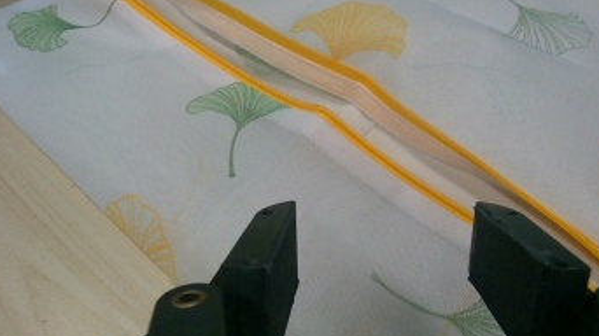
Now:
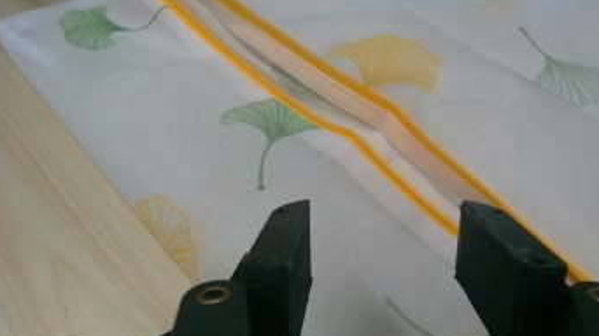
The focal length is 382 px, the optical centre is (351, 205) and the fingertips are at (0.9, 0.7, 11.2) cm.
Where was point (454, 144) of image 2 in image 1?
[430, 108]
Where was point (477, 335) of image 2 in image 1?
[469, 301]
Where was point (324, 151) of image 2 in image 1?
[296, 130]
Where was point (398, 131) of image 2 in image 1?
[371, 102]
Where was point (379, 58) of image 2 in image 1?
[343, 27]
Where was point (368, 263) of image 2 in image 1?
[350, 240]
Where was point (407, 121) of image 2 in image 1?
[379, 90]
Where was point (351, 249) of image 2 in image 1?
[330, 227]
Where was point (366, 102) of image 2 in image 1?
[336, 75]
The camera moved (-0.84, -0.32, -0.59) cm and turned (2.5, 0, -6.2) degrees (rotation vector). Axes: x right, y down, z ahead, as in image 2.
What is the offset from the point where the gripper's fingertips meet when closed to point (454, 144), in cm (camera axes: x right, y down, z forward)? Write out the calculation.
Same point in image 1: (430, 108)
Lens distortion: small
Corrected for the turn = (430, 108) rotated by (-2.5, 0, 6.2) degrees = (438, 134)
Disparity in x = 438 − 454 = -16 px
Pixels from centre = 438 − 351 = 87 px
Depth = (focal length × move right − pixels from centre × move ahead) ÷ disparity = (382 × (-0.84) − 87 × (-0.59)) ÷ (-16) = (-320.88 − (-51.33)) ÷ (-16) = -269.55 ÷ (-16) = 16.8 cm
Right of the camera = (x − centre x) × depth ÷ focal length = (454 − 351) × 16.8 ÷ 382 = 4.5 cm
Down from the camera = (y − centre y) × depth ÷ focal length = (144 − 205) × 16.8 ÷ 382 = -2.7 cm
Offset = (right, down, depth) − fingertips = (4.5, -2.7, 16.8) − (0.9, 0.7, 11.2) = (3.6, -3.4, 5.6) cm
If I closed now, would that point be between the fingertips? no
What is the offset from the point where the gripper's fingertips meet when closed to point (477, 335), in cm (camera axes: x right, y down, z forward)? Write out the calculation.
Same point in image 1: (469, 301)
Lens distortion: small
Corrected for the turn = (469, 301) rotated by (-2.5, 0, 6.2) degrees = (458, 331)
Disparity in x = 458 − 477 = -19 px
Pixels from centre = 458 − 351 = 107 px
Depth = (focal length × move right − pixels from centre × move ahead) ÷ disparity = (382 × (-0.84) − 107 × (-0.59)) ÷ (-19) = (-320.88 − (-63.13)) ÷ (-19) = -257.75 ÷ (-19) = 13.6 cm
Right of the camera = (x − centre x) × depth ÷ focal length = (477 − 351) × 13.6 ÷ 382 = 4.5 cm
Down from the camera = (y − centre y) × depth ÷ focal length = (335 − 205) × 13.6 ÷ 382 = 4.6 cm
Offset = (right, down, depth) − fingertips = (4.5, 4.6, 13.6) − (0.9, 0.7, 11.2) = (3.6, 3.9, 2.4) cm
If I closed now, would that point be between the fingertips? no
